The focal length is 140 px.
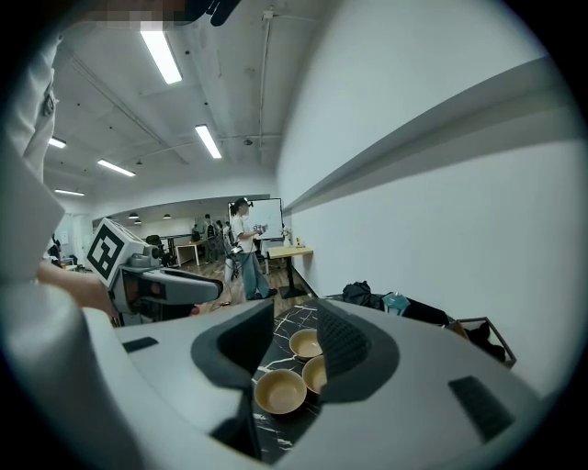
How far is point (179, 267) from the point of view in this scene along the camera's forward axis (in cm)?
356.9

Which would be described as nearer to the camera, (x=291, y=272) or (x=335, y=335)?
(x=335, y=335)

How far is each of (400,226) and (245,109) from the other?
275.8 centimetres

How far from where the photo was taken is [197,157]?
10.097ft

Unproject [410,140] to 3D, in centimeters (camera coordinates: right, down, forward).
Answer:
(53.8, -42.6, 45.5)

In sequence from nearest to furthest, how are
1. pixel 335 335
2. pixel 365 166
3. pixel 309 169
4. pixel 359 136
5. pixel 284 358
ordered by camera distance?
pixel 335 335 < pixel 284 358 < pixel 359 136 < pixel 365 166 < pixel 309 169

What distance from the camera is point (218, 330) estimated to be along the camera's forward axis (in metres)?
0.051

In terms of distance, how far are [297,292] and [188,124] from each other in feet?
11.777

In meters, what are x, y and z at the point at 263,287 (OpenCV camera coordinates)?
(-0.472, 0.851, 2.040)

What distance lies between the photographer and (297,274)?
2841 mm

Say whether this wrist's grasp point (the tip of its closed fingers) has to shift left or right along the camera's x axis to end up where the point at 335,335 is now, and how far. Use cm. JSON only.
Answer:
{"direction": "right", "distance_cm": 3.4}

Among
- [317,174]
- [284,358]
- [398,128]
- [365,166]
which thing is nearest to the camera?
[284,358]

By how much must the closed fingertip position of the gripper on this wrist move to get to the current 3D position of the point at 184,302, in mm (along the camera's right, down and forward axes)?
(-128, 33, 27)

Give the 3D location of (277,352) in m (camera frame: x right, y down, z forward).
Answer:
(-0.054, 0.390, 0.365)

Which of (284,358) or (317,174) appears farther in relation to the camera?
(317,174)

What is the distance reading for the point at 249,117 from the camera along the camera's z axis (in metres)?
2.021

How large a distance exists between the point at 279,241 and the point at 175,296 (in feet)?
10.096

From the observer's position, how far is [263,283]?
204.8 cm

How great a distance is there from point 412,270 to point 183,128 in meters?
3.747

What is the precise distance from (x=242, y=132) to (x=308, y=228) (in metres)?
2.449

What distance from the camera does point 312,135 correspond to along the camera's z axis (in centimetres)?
116.7

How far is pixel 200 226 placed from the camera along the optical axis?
4.214 metres

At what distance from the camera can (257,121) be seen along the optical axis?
7.149 ft

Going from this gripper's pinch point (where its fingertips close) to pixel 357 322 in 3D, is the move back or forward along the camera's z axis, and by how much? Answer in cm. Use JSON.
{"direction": "back", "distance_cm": 4.2}

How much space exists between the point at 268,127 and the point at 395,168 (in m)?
2.731

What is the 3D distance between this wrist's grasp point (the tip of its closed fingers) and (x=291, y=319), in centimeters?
53.7

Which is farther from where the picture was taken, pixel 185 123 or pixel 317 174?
pixel 185 123
